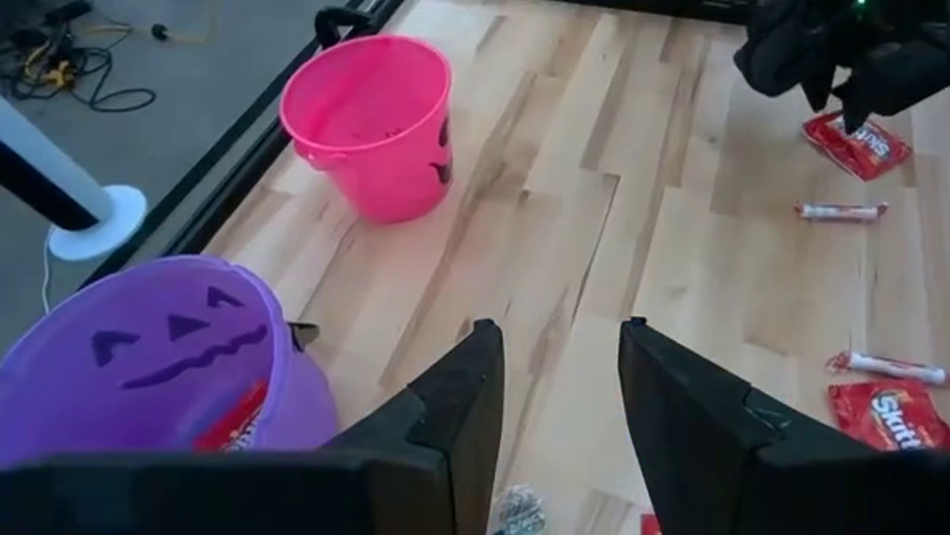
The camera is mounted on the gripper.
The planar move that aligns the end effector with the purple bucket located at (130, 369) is 277 mm left and 142 mm down.
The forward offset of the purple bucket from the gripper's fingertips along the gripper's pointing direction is 207 mm.
